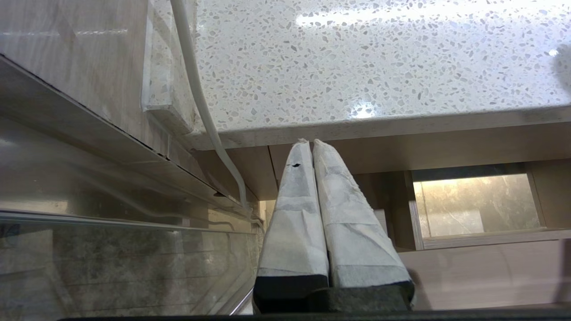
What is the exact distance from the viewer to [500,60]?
8.68 inches

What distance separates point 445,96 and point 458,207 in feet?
1.783

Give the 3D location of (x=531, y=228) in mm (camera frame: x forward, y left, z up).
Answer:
(652, -593, -140)

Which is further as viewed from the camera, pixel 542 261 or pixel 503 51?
pixel 542 261

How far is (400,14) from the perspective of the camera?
9.16 inches

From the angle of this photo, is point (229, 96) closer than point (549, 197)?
Yes

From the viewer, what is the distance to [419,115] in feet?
0.682

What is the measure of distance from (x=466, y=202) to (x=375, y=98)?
1.926 ft

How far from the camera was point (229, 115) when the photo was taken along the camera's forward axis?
20.8 cm

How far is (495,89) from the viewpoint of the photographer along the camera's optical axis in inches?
8.37

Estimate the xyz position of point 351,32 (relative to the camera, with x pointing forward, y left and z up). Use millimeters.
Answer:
(230, -60, 110)

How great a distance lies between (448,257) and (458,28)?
1.784 ft

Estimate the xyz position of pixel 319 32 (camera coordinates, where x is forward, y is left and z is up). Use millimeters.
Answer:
(230, -33, 110)

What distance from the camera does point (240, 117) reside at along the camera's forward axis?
208mm

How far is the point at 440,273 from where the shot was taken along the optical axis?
598mm

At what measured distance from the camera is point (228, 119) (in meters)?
0.208

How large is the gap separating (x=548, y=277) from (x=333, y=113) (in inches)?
30.28

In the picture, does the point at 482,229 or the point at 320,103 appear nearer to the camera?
the point at 320,103

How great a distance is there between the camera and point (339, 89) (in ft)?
0.707

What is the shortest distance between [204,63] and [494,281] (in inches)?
29.06

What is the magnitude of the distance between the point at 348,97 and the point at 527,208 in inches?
27.82
